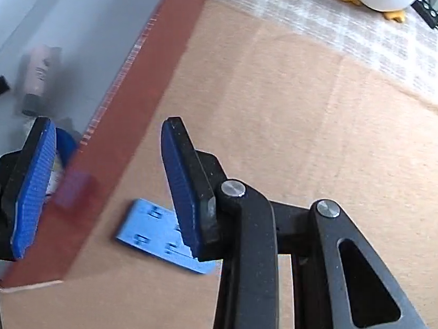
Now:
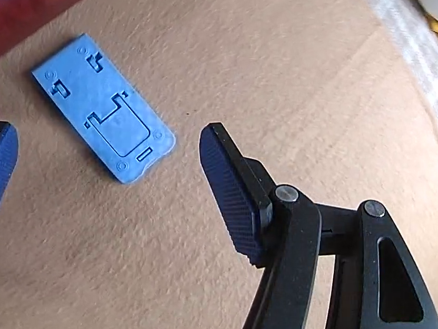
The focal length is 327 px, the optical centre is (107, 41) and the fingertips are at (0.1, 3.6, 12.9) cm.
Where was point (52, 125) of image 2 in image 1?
[146, 261]
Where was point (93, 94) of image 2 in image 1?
[163, 233]
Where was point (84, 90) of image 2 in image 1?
[156, 233]
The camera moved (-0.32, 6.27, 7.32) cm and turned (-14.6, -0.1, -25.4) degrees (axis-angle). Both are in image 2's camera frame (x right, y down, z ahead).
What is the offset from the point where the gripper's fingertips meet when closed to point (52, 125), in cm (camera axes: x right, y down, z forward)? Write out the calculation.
Match in image 1: (146, 261)
Lens distortion: too large to triangulate
Depth ~ 16.4 cm
Right of the camera = (x - centre x) * depth / focal length = (52 - 107) * 16.4 / 327 = -2.8 cm
Down from the camera = (y - centre y) * depth / focal length = (125 - 41) * 16.4 / 327 = 4.2 cm
Offset = (right, down, depth) - fingertips = (-2.8, 4.2, 16.4) - (0.1, 3.6, 12.9) = (-2.9, 0.6, 3.5) cm
Would closing now pinch that exact spot? no
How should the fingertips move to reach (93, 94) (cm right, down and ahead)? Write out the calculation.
Match in image 1: (163, 233)
Lens distortion: too large to triangulate
Depth ~ 16.4 cm
Right of the camera = (x - centre x) * depth / focal length = (93 - 107) * 16.4 / 327 = -0.7 cm
Down from the camera = (y - centre y) * depth / focal length = (94 - 41) * 16.4 / 327 = 2.7 cm
Offset = (right, down, depth) - fingertips = (-0.7, 2.7, 16.4) - (0.1, 3.6, 12.9) = (-0.8, -0.9, 3.5) cm
Would closing now pinch that exact spot? no
